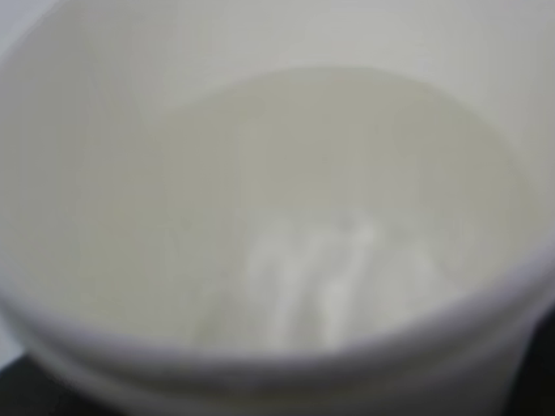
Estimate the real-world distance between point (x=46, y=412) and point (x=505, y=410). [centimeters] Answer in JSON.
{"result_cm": 7.0}
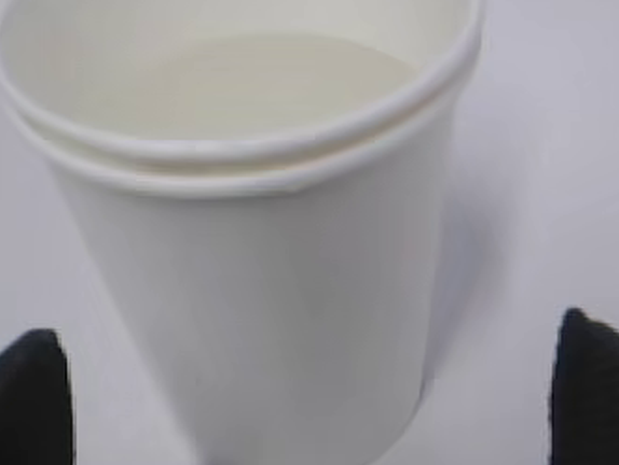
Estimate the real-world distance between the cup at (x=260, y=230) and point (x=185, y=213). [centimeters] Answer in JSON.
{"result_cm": 1.0}
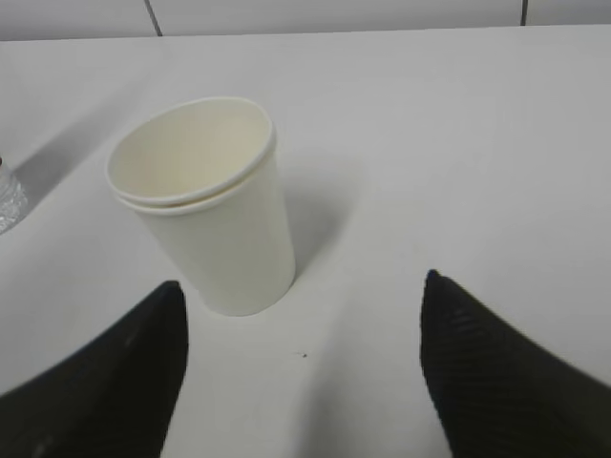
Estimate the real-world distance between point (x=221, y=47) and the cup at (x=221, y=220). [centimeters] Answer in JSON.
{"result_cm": 37.5}
